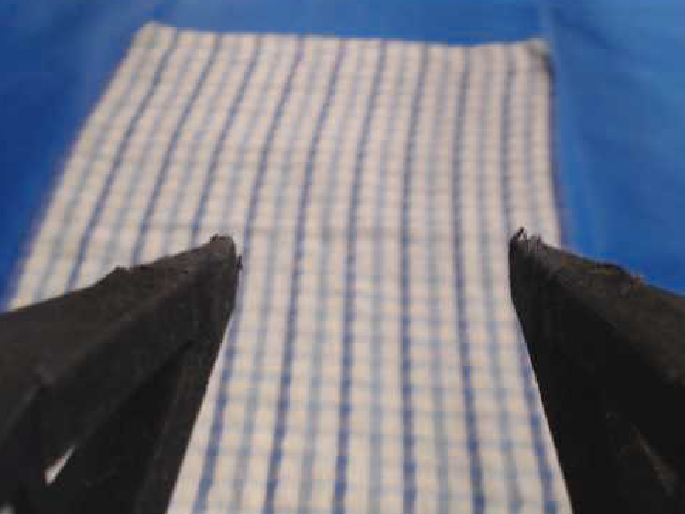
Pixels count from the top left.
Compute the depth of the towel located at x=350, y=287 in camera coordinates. 43.8 cm
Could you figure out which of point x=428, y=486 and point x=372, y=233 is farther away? point x=372, y=233
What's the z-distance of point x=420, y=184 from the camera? 49.2 cm
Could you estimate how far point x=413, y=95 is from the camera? 55.2 cm
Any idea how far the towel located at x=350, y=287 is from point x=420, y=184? 8.6 cm
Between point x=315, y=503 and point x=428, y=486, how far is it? 4.5 cm
